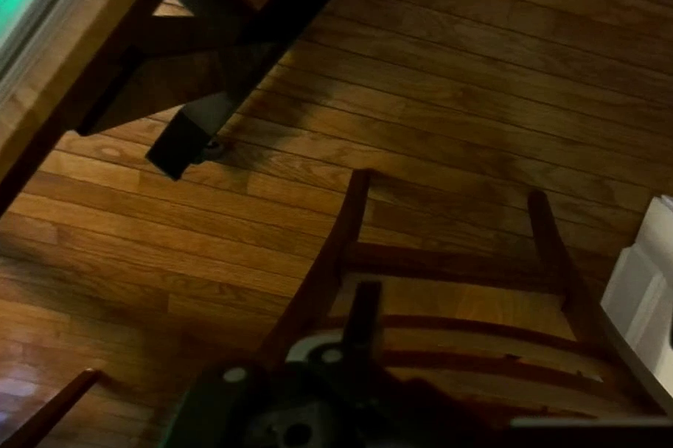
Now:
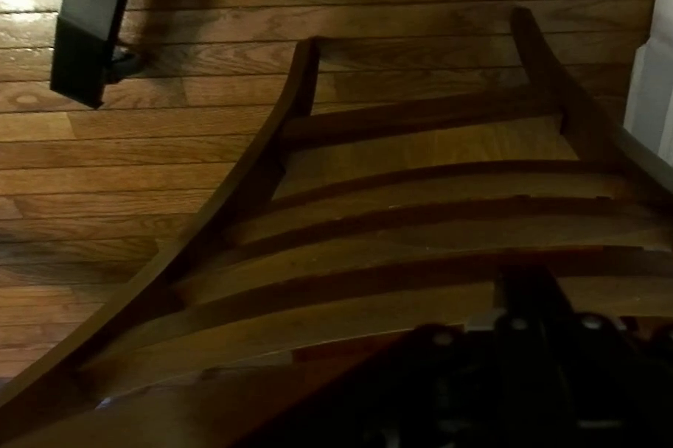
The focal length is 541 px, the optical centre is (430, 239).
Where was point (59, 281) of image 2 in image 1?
[62, 308]
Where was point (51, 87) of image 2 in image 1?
[146, 154]
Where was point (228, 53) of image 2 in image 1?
[296, 163]
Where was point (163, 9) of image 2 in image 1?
[255, 116]
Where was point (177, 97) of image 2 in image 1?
[239, 184]
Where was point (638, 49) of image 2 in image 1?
[624, 249]
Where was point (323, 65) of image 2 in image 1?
[370, 193]
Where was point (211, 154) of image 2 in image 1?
[249, 237]
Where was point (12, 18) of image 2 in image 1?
hidden
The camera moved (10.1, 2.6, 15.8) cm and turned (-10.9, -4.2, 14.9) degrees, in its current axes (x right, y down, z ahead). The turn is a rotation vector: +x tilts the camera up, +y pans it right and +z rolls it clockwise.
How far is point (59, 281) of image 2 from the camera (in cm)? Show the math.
Same point in image 1: (62, 308)
Lens distortion: small
With the camera's turn undone = (62, 308) rotated by (10.9, 4.2, -14.9) degrees = (139, 286)
Shift in x = 139 - 59 = 80 px
Pixels from centre = 139 - 430 = -291 px
Depth = (focal length · move right - pixels from centre · move ahead) / shift = (541 · 10.1 - (-291) · 15.8) / 80 = (5464.1 - (-4597.8)) / 80 = 10061.9 / 80 = 125.8 cm
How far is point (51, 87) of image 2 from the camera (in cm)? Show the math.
Same point in image 1: (146, 154)
Lens distortion: small
With the camera's turn undone = (146, 154) rotated by (10.9, 4.2, -14.9) degrees = (160, 123)
Shift in x = 160 - 51 = 109 px
Pixels from centre = 160 - 430 = -270 px
Depth = (focal length · move right - pixels from centre · move ahead) / shift = (541 · 10.1 - (-270) · 15.8) / 109 = (5464.1 - (-4266)) / 109 = 9730.1 / 109 = 89.3 cm
